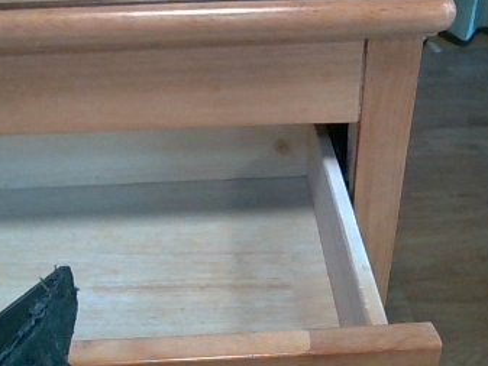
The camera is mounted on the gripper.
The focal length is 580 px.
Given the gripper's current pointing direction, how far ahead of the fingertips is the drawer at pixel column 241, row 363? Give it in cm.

8.7 centimeters

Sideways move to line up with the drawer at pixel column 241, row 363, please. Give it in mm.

left: 15 millimeters

